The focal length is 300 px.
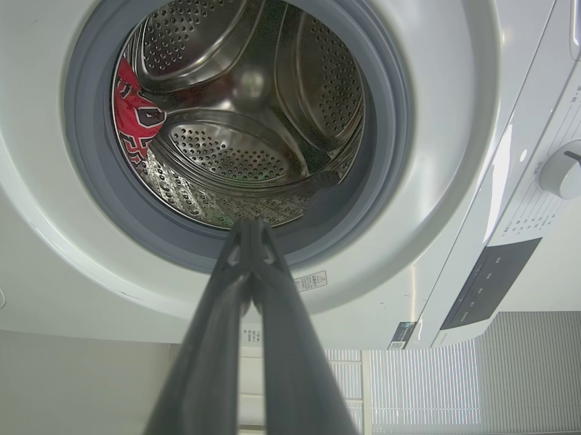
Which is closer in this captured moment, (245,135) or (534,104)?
(534,104)

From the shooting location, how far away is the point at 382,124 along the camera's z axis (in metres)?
0.295

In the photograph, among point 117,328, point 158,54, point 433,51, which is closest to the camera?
point 433,51

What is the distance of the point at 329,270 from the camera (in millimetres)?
401

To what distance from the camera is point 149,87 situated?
1.981 ft

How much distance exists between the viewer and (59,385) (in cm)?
68.1

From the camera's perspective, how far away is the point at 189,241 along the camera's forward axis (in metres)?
0.391

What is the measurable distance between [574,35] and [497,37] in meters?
0.068

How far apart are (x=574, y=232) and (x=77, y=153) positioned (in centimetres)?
59.0

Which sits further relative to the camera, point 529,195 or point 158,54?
point 158,54

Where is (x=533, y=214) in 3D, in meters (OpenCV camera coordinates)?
(0.271, -0.003, 0.359)

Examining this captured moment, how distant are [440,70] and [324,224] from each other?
0.200 meters

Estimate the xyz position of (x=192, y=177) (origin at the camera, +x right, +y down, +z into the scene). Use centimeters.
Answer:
(-24.0, -9.6, 70.7)

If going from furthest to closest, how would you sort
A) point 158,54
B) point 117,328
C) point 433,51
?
point 158,54
point 117,328
point 433,51

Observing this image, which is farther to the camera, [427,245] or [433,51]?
[427,245]

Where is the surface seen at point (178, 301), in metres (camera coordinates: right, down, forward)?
(-0.161, 0.120, 0.415)

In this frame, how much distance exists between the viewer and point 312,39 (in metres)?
0.578

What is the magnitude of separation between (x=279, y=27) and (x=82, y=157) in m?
0.447

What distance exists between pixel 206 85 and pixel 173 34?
114mm

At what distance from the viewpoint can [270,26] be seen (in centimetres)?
55.6

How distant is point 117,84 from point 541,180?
0.503m

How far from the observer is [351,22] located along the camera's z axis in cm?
24.7

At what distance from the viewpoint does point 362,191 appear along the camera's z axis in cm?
33.6
